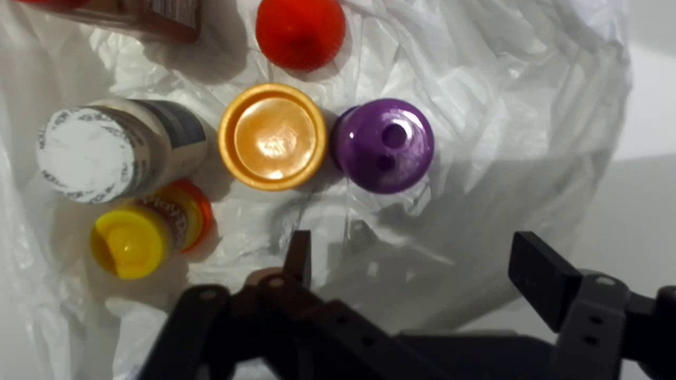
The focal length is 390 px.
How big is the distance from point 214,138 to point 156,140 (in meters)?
0.06

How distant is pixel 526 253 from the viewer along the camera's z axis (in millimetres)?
148

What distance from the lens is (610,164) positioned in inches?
9.59

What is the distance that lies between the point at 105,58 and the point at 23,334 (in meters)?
0.21

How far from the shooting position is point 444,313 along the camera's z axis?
0.863ft

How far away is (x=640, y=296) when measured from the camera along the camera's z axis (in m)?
0.12

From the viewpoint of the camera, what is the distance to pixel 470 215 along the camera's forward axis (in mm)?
229

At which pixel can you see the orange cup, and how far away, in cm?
[271,136], 18.0 cm

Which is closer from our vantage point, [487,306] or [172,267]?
[172,267]

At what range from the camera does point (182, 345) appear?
0.09 m

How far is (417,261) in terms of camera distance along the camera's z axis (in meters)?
0.25

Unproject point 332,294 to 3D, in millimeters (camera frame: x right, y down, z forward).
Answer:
(-5, 66, 250)

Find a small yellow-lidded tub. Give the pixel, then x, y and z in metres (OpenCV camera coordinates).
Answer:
(130, 243), at (-0.106, 0.026, 0.195)

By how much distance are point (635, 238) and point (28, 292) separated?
346 millimetres

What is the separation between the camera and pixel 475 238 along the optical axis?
24.2 centimetres

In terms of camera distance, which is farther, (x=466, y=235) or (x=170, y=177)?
(x=466, y=235)

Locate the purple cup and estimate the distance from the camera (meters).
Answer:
(387,146), 0.178 meters

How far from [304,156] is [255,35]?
0.07m

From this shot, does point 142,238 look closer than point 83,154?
No

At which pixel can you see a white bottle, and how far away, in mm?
[127,150], 154 mm

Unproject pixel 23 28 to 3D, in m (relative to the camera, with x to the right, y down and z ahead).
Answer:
(-0.143, -0.074, 0.176)
